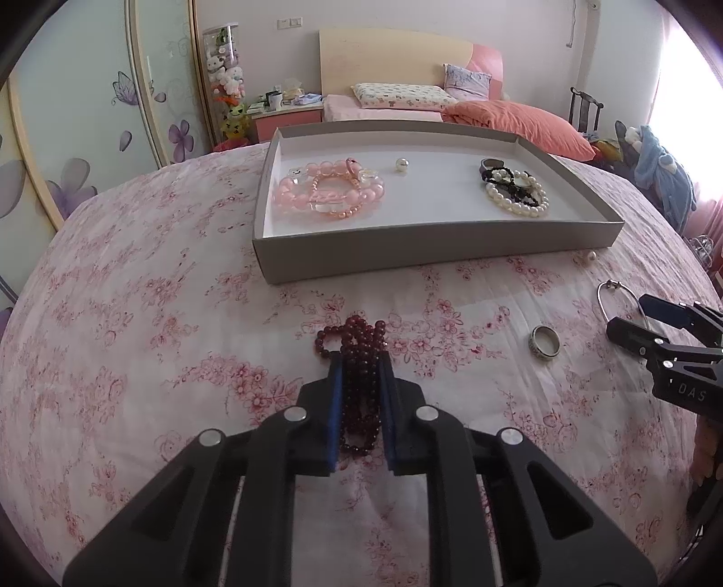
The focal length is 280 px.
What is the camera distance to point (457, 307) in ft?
0.49

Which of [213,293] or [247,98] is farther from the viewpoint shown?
[247,98]

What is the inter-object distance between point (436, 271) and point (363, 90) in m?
1.79

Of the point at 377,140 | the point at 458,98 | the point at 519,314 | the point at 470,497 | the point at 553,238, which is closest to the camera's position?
the point at 470,497

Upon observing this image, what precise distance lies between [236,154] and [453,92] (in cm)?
197.5

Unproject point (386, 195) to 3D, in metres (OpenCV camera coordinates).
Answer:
(0.022, -0.082, 0.220)

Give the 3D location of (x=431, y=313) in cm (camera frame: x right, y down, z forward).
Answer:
(3.9, 1.0, 14.8)

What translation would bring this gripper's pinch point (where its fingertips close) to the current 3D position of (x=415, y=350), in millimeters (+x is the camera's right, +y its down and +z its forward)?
(28, -7, 3)

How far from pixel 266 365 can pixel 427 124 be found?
31.2 cm

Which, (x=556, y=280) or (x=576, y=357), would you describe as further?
(x=556, y=280)

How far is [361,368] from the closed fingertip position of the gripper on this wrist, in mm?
17

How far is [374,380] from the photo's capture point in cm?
11.2

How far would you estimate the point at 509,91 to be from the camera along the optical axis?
1712mm

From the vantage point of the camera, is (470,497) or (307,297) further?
(307,297)

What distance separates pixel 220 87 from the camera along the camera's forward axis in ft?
4.23

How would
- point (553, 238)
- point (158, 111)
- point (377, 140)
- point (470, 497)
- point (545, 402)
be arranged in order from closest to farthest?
point (470, 497)
point (545, 402)
point (553, 238)
point (377, 140)
point (158, 111)

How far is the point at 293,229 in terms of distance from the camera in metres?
0.19

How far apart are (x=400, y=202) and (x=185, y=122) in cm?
179.6

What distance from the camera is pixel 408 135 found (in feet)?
0.94

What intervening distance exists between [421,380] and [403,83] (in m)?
2.19

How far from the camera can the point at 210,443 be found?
0.193 ft

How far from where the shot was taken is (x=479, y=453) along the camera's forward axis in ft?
0.21

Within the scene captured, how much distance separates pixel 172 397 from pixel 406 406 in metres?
0.12

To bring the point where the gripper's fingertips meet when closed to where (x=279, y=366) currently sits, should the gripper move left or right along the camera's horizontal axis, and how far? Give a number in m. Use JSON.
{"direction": "left", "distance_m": 0.039}

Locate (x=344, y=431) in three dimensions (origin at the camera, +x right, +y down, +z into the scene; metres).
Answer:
(-0.007, 0.057, 0.106)

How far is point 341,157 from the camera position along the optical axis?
0.26 metres

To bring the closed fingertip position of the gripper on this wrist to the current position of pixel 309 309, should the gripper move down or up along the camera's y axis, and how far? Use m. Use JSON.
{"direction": "up", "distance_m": 0.027}
